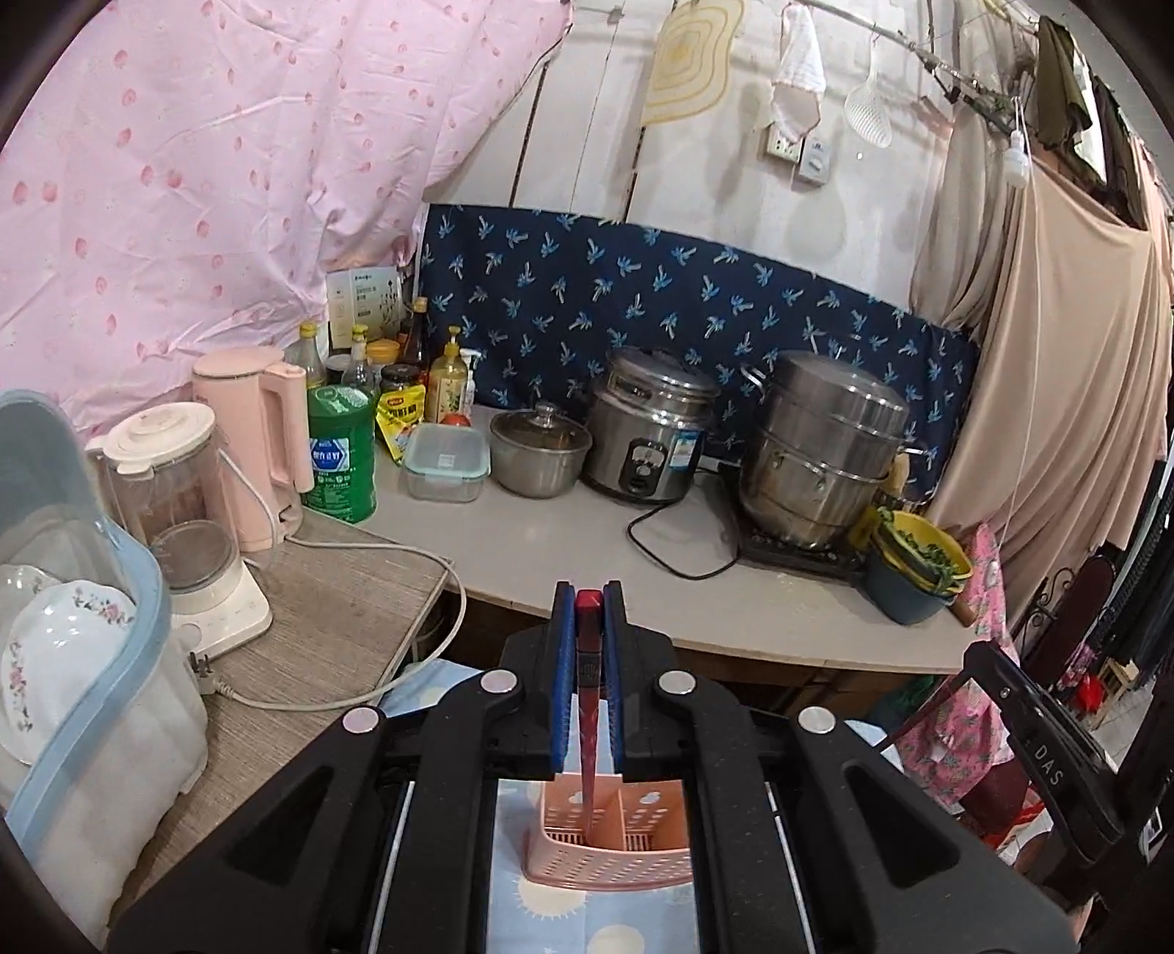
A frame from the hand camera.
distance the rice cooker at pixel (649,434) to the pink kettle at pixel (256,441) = 617 mm.
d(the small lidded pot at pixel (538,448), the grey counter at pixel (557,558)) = 197 mm.
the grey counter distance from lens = 677 mm.
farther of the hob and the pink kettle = The hob.
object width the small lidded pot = 172 mm.
